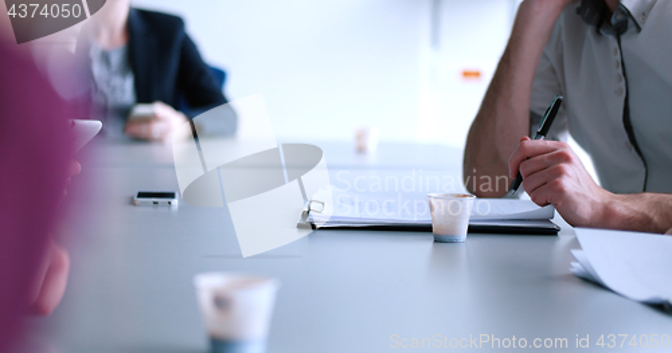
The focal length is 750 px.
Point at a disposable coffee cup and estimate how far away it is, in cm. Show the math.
Pixel: (450, 216)
Edges: (448, 242), (452, 193)
Size in the image = sqrt((452 - 448)^2 + (242 - 193)^2) = 49 px
Real size: about 5.5 cm
Distance from the camera = focal length * real size / size in the image = 750 * 5.5 / 49 = 84.2 cm
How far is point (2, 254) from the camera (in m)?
0.49
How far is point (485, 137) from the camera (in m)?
1.34
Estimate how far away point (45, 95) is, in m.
0.48
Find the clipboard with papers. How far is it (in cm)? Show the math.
Pixel: (421, 214)
Edges: (303, 211), (553, 216)
Size in the image = sqrt((553 - 303)^2 + (216 - 211)^2) = 250 px
Real size: about 31.4 cm
Distance from the camera = focal length * real size / size in the image = 750 * 31.4 / 250 = 94.2 cm
